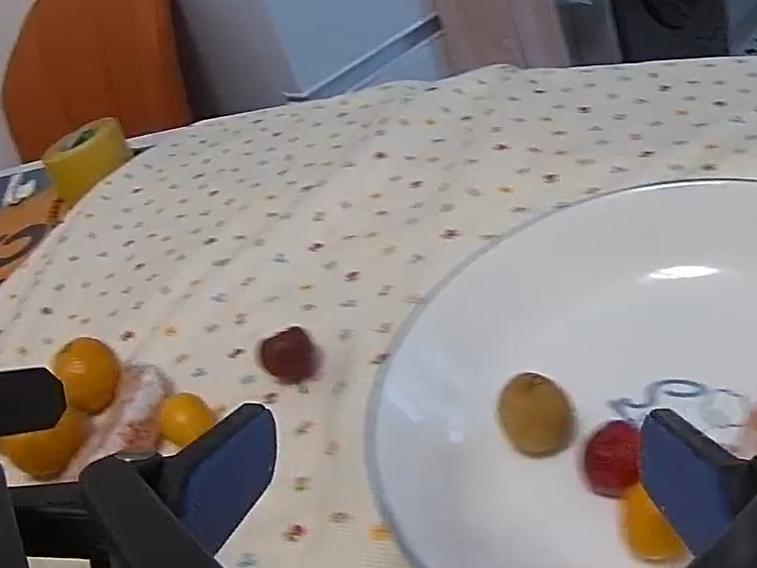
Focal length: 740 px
**Question:** camera fixed. does the yellow tape roll move left or right to get centred horizontally?
(A) left (B) right
**Answer:** B

**Question:** If you use the yellow tape roll as a reference, is the brown round fruit located at (x=534, y=407) on the left or the right in the photo?
(A) left (B) right
**Answer:** B

**Question:** With respect to the camera, is the yellow tape roll moved farther or closer when it's brought to the brown round fruit located at (x=534, y=407)?
(A) farther (B) closer
**Answer:** B

**Question:** What horizontal direction, left or right, takes the yellow tape roll to the white plate located at (x=650, y=295) in this picture?
(A) left (B) right
**Answer:** B

**Question:** Is the brown round fruit located at (x=534, y=407) too wide for gripper fingers that max out at 0.01 m?
(A) No (B) Yes
**Answer:** B

